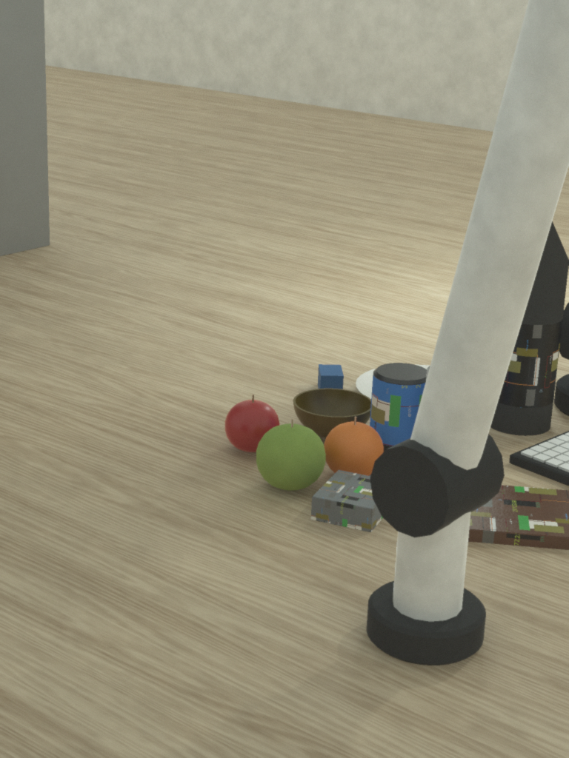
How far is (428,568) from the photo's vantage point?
1.200 m

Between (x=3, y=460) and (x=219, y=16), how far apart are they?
11.415 feet

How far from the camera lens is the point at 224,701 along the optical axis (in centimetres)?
114.4

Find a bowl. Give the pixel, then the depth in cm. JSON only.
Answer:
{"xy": [330, 407], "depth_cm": 177.7}

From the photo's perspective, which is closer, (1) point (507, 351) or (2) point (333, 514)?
(1) point (507, 351)

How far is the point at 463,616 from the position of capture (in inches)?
48.31

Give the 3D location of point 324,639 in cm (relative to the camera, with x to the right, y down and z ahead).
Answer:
(3.8, 24.8, 124.6)

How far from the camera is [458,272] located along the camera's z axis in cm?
110.7

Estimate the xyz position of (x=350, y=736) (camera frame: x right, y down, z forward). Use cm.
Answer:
(5.5, 30.0, 110.2)

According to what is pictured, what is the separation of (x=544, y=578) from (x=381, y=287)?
1110 mm

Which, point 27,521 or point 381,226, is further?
point 381,226

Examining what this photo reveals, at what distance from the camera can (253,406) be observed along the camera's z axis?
5.399ft

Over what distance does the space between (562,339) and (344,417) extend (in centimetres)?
35.6

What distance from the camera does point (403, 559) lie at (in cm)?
121.3

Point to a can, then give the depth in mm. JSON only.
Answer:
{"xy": [396, 400], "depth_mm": 1623}

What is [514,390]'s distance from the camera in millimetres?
1736

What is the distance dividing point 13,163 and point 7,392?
0.792 metres

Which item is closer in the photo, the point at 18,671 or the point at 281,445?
the point at 18,671

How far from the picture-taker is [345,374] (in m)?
1.957
